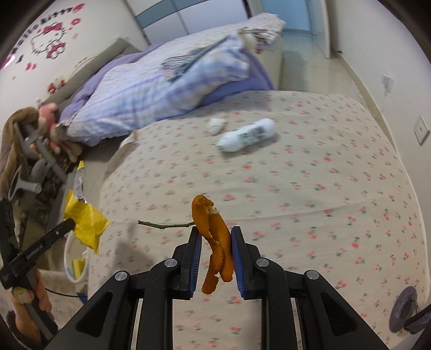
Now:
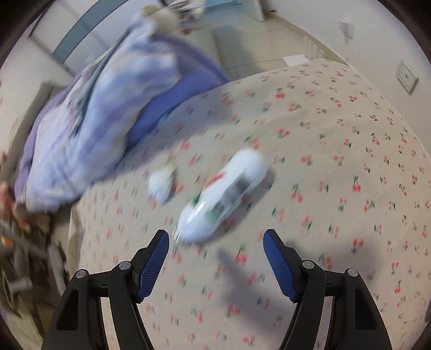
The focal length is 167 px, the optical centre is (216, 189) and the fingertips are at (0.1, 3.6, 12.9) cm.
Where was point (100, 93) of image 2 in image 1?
[203, 65]
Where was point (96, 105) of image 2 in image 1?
[197, 71]
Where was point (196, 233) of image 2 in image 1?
[229, 143]
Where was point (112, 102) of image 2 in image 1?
[208, 73]
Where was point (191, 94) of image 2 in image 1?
[249, 89]
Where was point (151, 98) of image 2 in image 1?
[229, 81]
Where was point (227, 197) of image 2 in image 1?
[251, 132]
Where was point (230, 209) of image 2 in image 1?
[250, 139]
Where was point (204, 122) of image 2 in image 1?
[251, 105]
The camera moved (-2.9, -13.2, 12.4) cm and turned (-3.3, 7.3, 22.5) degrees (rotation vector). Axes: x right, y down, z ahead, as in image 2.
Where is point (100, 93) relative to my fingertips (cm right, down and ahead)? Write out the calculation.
In image 1: (203, 65)
Lens distortion: too large to triangulate
Depth ≈ 14.0 cm
Right of the camera ≈ -14.2 cm
Down from the camera ≈ -11.8 cm
Offset = (right, down, depth) - fingertips = (-14.2, -11.8, 14.0) - (0.1, 3.6, 12.9) = (-14.3, -15.4, 1.1) cm
Between the fingers? no
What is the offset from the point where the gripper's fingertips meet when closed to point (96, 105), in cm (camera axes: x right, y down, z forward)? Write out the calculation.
In image 1: (197, 71)
Lens distortion: too large to triangulate
Depth ≈ 14.8 cm
Right of the camera ≈ -15.2 cm
Down from the camera ≈ -10.5 cm
Offset = (right, down, depth) - fingertips = (-15.2, -10.5, 14.8) - (0.1, 3.6, 12.9) = (-15.3, -14.1, 1.9) cm
Between the fingers? no
